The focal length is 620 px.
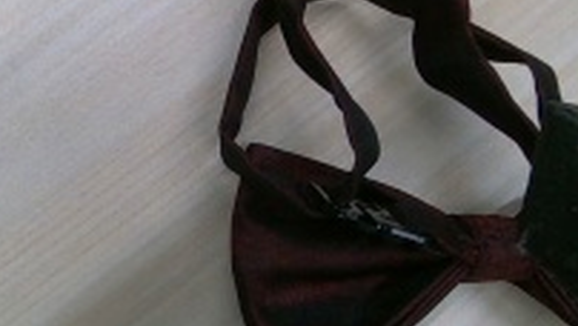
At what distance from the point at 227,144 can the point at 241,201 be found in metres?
0.01

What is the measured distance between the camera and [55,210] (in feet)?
0.49

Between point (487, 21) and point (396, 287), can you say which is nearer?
point (396, 287)

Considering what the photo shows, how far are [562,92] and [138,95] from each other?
0.386ft

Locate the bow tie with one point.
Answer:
(347, 275)

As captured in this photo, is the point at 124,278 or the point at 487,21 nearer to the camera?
the point at 124,278

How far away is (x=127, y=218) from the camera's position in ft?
0.51

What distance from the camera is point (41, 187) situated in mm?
151

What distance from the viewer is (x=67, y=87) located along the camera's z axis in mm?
156

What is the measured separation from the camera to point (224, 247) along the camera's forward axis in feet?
0.52

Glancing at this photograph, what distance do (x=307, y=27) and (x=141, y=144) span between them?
0.06 metres

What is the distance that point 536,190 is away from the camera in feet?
0.33

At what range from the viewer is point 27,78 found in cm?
15.4

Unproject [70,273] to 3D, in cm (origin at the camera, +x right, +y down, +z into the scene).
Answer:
(-5.4, 2.8, 14.9)

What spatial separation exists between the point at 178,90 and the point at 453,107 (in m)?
0.07

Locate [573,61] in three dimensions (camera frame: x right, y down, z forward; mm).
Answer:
(79, -29, 189)

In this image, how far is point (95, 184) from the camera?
6.07 inches

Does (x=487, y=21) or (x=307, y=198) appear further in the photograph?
(x=487, y=21)
